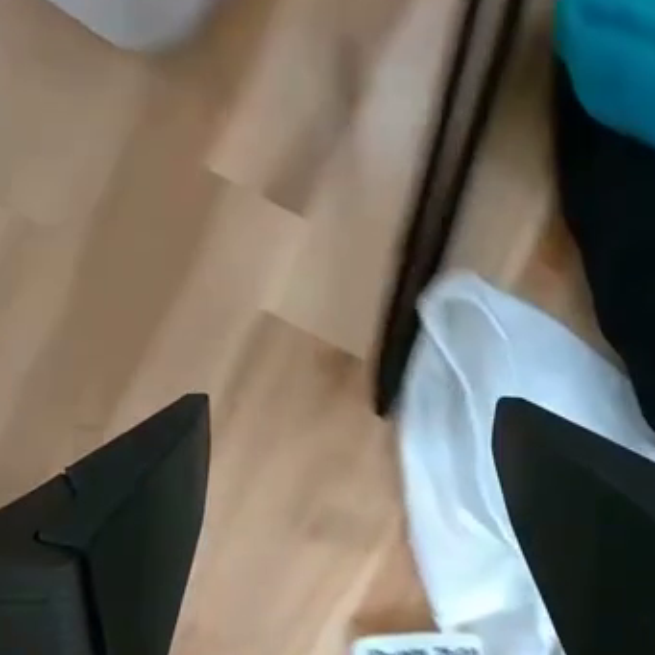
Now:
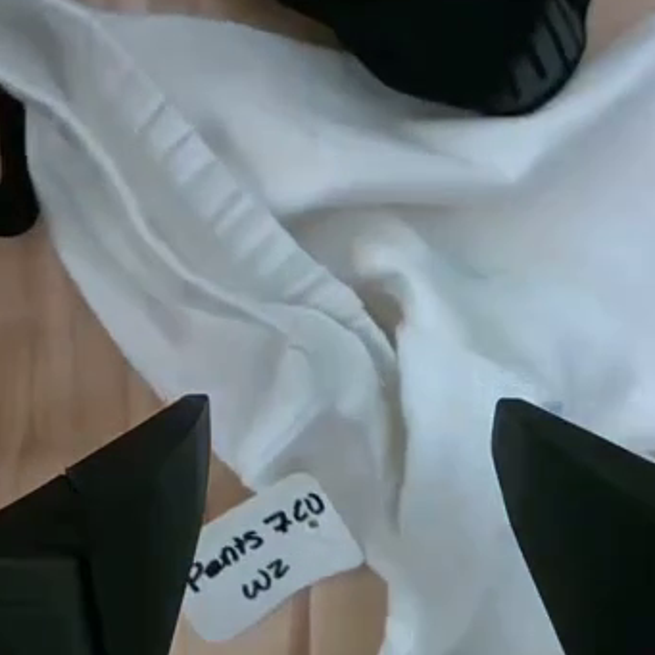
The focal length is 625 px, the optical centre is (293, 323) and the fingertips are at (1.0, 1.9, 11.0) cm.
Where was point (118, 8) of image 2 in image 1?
[495, 285]
